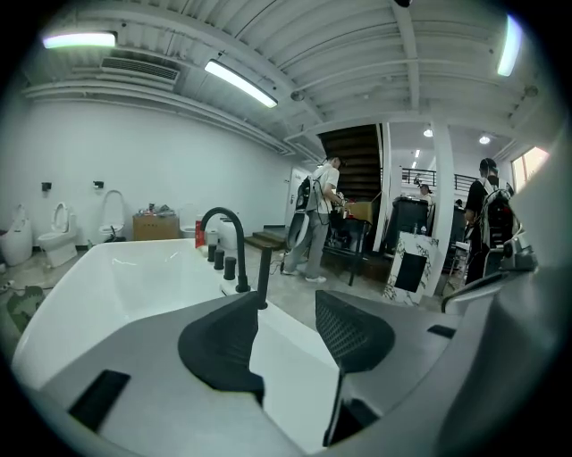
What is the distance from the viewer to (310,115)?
3396mm

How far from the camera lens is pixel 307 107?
2.730 metres

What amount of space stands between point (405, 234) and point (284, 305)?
212.8 cm

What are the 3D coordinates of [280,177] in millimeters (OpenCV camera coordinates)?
(-503, -2031, 5686)

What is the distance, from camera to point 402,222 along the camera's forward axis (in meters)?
2.525

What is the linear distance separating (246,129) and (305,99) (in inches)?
75.91

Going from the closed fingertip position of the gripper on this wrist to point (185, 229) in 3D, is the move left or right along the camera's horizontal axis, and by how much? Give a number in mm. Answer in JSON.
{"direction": "left", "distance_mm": 2493}

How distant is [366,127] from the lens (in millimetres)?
3117

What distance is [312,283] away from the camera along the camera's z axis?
2.301 m

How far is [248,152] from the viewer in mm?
4180

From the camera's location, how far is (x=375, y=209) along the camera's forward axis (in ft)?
9.881

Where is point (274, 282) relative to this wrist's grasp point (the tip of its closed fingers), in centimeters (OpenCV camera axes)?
(-30.2, 97.1, 211.6)

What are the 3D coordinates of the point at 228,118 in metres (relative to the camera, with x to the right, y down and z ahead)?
(-1.699, -2.835, 2.886)

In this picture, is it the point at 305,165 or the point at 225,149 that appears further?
the point at 305,165

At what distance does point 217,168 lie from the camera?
3474mm

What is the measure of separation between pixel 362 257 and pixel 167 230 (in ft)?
12.862

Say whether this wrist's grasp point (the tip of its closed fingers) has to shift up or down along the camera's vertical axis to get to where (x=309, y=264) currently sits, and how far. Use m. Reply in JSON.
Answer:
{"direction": "down", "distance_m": 0.656}

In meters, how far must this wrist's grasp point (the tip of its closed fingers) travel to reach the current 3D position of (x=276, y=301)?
1.980

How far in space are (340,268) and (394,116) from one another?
3.970 metres

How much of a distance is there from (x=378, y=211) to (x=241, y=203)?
407.1 cm

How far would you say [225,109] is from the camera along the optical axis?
301.5cm

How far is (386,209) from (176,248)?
3770mm

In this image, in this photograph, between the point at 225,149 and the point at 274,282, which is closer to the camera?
the point at 274,282

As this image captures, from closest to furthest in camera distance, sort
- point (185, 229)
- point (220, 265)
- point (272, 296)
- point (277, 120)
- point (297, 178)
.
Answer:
1. point (220, 265)
2. point (272, 296)
3. point (185, 229)
4. point (277, 120)
5. point (297, 178)

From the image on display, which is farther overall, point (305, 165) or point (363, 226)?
point (305, 165)

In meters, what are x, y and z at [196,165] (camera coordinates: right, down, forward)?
(-2.530, -1.545, 2.985)

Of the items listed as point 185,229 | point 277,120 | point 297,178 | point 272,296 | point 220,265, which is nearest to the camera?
point 220,265
